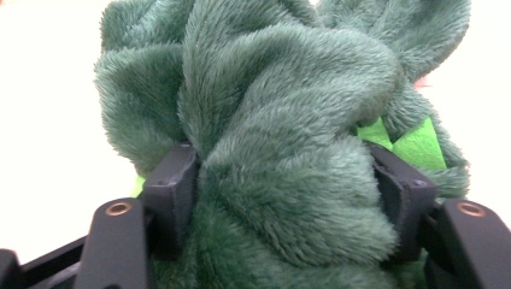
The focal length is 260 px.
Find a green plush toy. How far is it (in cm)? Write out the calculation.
Position in the image: (270, 80)
Endpoints: (112, 143), (451, 143)
Span in the image = 451 - 112 = 339 px
Real span ≈ 11.4 cm
Distance = focal length * real span / span in the image = 260 * 11.4 / 339 = 8.7 cm
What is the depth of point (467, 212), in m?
0.061
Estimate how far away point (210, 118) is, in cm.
8.4
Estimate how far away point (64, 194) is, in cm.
10.6
